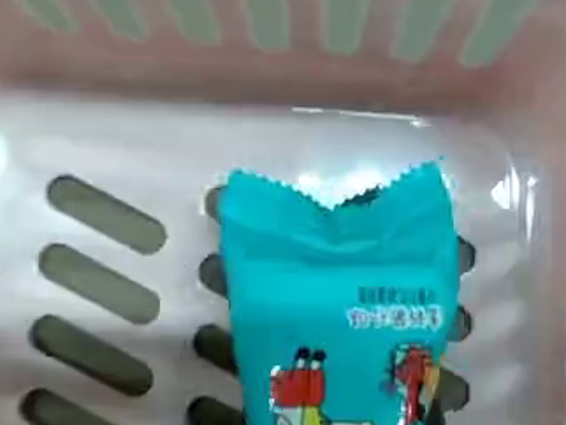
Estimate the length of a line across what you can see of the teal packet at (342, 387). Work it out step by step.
True size ≈ 3.7 cm
Edge pixels: (244, 392), (437, 384)
Size in the image = √((437 - 244)² + (392 - 384)²) = 193 px
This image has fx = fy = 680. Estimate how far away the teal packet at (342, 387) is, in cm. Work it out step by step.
Distance from the camera = focal length × true size / size in the image = 680 × 3.7 / 193 = 13.0 cm
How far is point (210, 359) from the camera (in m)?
0.17
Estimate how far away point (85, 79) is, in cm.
17.5
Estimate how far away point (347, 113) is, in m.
0.18
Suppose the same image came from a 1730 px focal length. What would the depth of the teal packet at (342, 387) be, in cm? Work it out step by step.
Distance from the camera = focal length × true size / size in the image = 1730 × 3.7 / 193 = 33.2 cm
